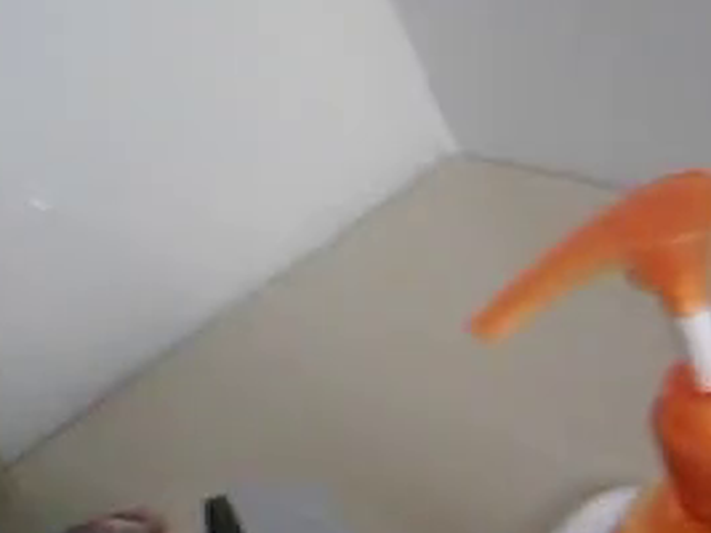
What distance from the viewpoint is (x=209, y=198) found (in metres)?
0.97

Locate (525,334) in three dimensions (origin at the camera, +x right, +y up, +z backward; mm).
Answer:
(104, -41, -796)

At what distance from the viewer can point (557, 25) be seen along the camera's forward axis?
2.740ft

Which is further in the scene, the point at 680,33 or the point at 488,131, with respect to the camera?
the point at 488,131

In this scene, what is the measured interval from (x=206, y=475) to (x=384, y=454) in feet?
0.41

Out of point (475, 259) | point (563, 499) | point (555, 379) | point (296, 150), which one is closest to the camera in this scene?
point (563, 499)

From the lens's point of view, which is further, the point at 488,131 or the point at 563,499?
the point at 488,131

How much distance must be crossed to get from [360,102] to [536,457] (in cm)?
41.7

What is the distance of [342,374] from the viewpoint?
2.760 feet

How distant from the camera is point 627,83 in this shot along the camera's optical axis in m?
0.81

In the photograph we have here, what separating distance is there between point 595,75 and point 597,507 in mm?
324

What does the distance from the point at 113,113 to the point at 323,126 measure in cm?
16.5

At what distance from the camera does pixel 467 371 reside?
783 mm

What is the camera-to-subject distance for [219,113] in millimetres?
964

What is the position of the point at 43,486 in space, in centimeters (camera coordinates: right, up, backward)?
(-20.5, -14.5, -88.1)

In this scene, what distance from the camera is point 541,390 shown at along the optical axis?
2.411ft

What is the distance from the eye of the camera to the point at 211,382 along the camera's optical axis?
908 mm

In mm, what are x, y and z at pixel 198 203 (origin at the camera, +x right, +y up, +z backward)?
(-115, 46, -967)

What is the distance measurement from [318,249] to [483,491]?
38.6 centimetres

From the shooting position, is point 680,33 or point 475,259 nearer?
point 680,33

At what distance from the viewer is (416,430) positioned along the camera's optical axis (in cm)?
75.2

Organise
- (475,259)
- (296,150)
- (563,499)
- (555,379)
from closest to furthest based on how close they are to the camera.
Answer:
(563,499), (555,379), (475,259), (296,150)

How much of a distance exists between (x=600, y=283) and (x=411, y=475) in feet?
0.62
